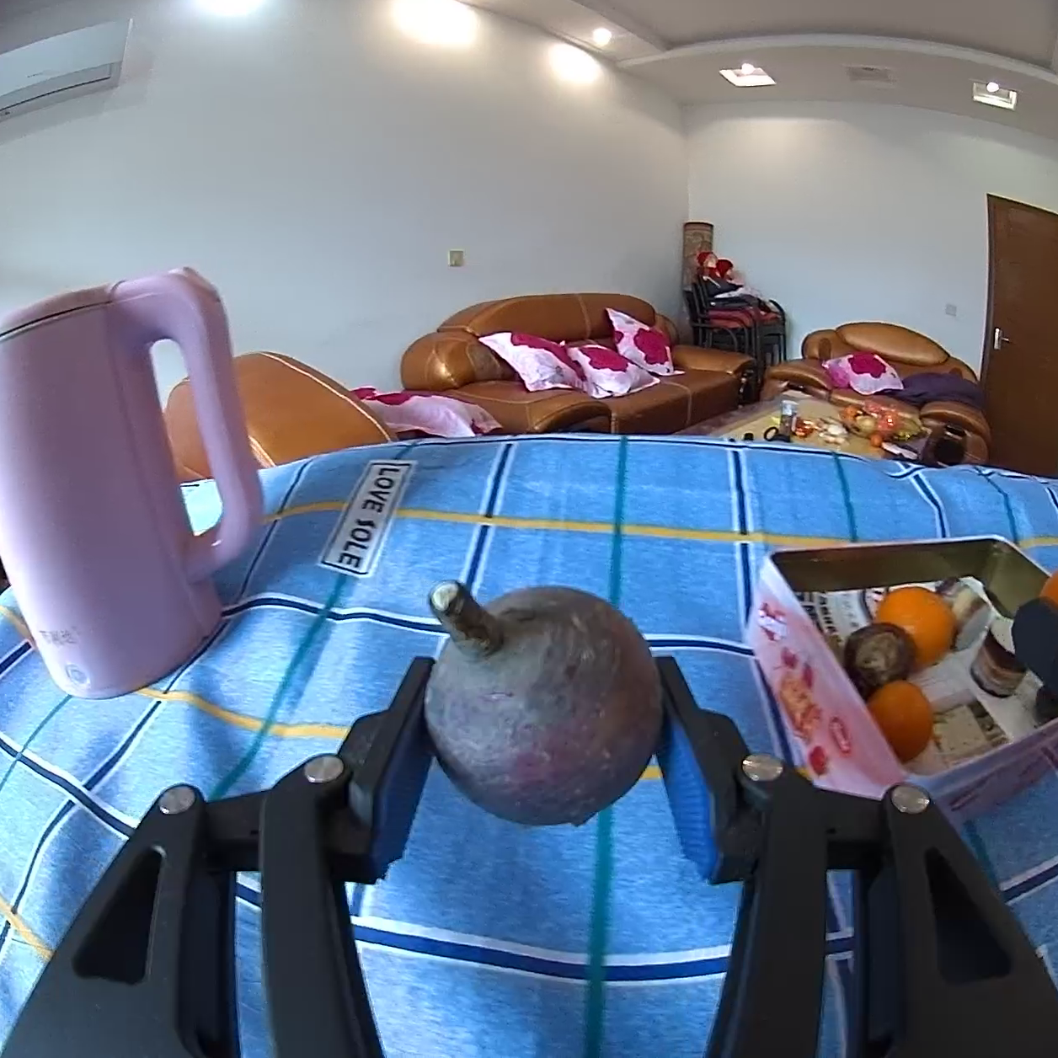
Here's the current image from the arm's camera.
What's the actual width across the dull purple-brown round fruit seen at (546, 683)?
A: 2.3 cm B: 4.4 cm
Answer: B
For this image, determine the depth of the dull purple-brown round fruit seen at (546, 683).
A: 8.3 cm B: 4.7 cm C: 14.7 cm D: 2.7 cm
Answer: A
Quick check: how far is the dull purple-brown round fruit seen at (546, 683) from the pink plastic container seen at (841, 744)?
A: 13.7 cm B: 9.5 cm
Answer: A
